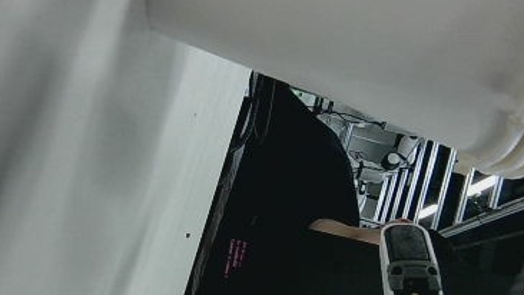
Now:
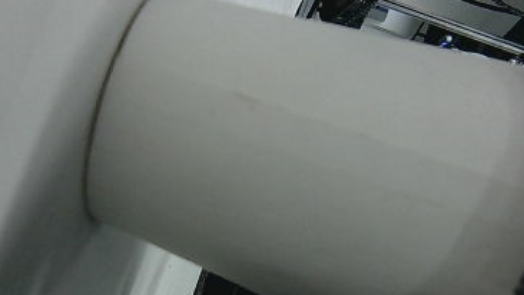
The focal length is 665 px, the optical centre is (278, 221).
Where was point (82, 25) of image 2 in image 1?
out of view
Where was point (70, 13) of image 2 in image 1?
out of view
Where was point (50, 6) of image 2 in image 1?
out of view
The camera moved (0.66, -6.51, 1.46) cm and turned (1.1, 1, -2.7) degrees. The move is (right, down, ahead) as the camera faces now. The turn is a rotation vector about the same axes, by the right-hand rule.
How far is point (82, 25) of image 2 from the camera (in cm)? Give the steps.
In image 1: out of view, so can't triangulate
Depth by eye ≈ 10.6 cm
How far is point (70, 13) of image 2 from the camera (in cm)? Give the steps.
In image 1: out of view, so can't triangulate
Depth by eye ≈ 10.0 cm
